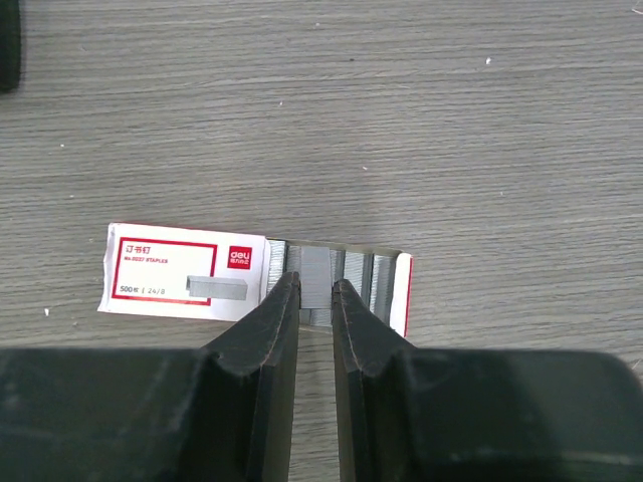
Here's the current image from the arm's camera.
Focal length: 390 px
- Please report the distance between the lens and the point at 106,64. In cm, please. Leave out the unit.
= 19.4
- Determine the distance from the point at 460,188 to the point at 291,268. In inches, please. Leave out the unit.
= 3.7
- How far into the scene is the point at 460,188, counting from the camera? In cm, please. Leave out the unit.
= 19.5
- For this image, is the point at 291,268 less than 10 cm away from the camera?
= no
